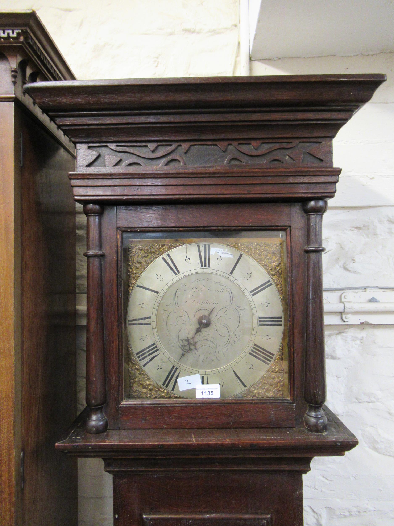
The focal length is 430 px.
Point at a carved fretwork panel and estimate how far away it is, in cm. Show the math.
Position in the image: (205, 155)
Edges: (79, 157), (331, 153)
Size in the image = √((331 - 79)² + (157 - 153)²) = 252 px
Physical size ≈ 42.6 cm
Depth = focal length · physical size / size in the image = 430 · 42.6 / 252 = 72.7 cm
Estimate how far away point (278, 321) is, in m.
0.75
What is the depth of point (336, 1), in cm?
85.3
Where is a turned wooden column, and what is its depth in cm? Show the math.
Position in the image: (315, 321)
Edges: (313, 201), (315, 432)
Size in the image = √((315 - 313)² + (432 - 201)²) = 231 px
Physical size ≈ 38.5 cm
Depth = focal length · physical size / size in the image = 430 · 38.5 / 231 = 71.7 cm
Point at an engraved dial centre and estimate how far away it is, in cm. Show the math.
Position in the image: (204, 321)
Edges: (182, 276), (226, 365)
Size in the image = √((226 - 182)² + (365 - 276)²) = 99 px
Physical size ≈ 17.4 cm
Depth = focal length · physical size / size in the image = 430 · 17.4 / 99 = 75.6 cm
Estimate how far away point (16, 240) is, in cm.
71.4
